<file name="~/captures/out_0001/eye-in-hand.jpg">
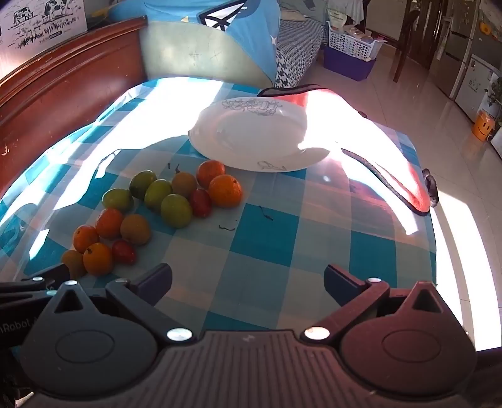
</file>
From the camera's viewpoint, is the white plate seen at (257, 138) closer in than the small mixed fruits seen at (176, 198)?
no
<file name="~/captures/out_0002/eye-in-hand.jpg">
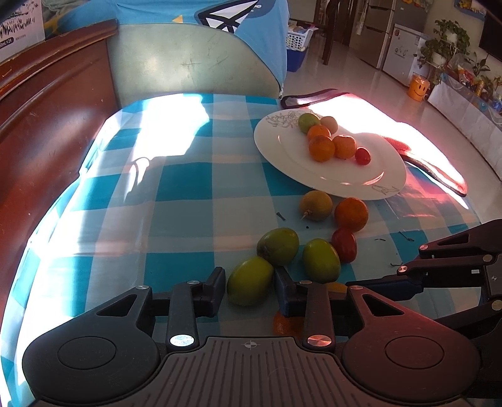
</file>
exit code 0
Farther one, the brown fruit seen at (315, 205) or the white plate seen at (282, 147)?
the white plate
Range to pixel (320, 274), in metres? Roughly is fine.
0.16 metres
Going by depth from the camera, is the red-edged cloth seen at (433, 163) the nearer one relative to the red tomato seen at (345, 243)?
no
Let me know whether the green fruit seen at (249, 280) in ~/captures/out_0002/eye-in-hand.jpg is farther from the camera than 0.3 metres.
no
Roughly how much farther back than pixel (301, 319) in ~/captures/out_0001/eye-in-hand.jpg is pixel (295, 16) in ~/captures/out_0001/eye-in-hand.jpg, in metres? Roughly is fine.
0.98 metres
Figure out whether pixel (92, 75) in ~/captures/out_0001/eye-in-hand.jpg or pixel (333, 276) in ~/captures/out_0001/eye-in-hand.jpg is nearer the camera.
pixel (333, 276) in ~/captures/out_0001/eye-in-hand.jpg
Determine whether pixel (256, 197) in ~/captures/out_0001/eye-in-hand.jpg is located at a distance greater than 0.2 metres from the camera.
yes
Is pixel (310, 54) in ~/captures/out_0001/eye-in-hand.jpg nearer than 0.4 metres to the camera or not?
no
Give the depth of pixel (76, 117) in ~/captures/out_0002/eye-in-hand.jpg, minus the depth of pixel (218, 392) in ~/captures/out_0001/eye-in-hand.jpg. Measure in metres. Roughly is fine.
0.19 metres
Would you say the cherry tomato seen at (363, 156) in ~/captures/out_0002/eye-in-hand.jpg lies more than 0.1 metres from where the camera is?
yes
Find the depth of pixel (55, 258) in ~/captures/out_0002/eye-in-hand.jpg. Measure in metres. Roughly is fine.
0.16 metres
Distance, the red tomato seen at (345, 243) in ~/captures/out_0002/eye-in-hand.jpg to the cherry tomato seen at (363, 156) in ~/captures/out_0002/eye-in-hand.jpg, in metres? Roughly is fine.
0.14 metres
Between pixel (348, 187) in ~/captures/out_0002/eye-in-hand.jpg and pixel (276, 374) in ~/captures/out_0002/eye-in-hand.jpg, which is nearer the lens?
pixel (276, 374) in ~/captures/out_0002/eye-in-hand.jpg
